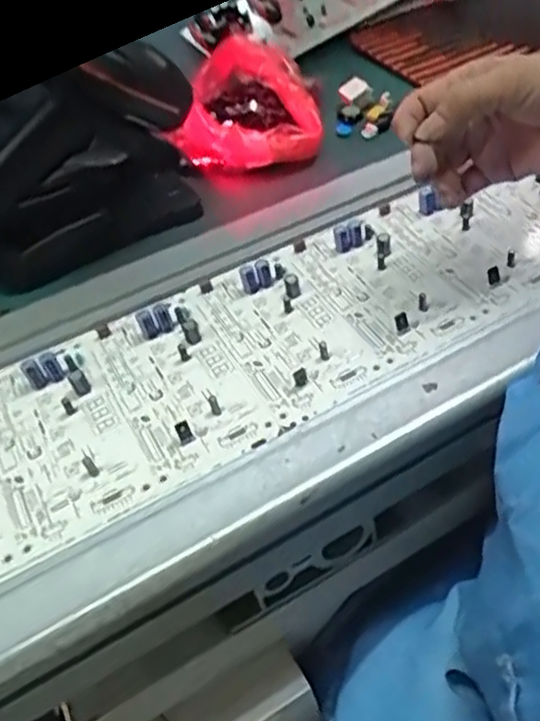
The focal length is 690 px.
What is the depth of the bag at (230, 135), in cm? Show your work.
Edges: (164, 134), (323, 134)
Real span ≈ 13.7 cm
Span in the image = 323 - 164 = 159 px
Distance from the camera = focal length * real span / span in the image = 690 * 13.7 / 159 = 59.5 cm
